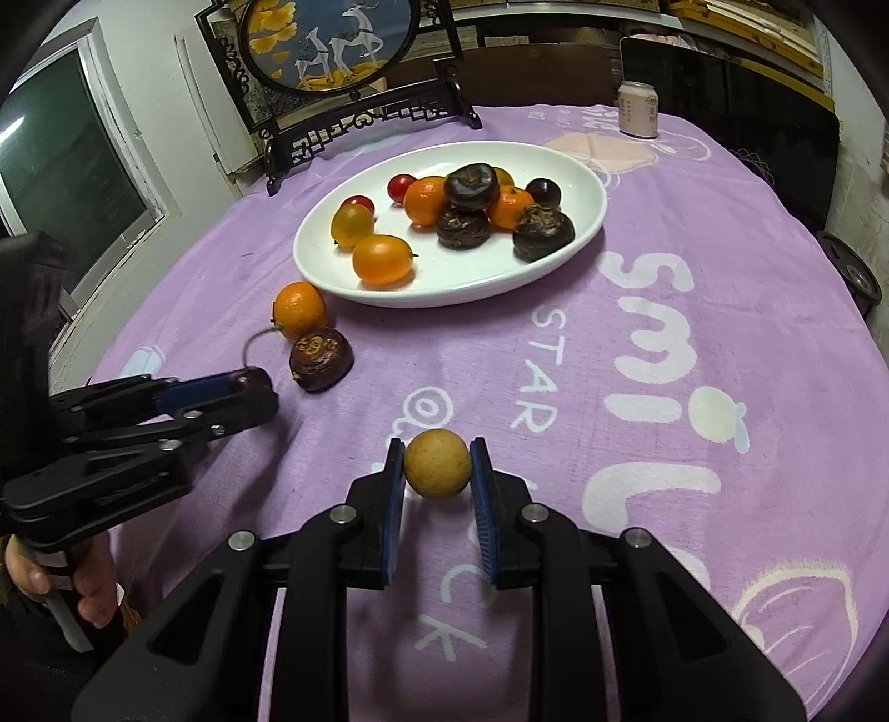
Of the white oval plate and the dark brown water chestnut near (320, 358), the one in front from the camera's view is the dark brown water chestnut.
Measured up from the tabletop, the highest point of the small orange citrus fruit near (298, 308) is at 0.036 m.
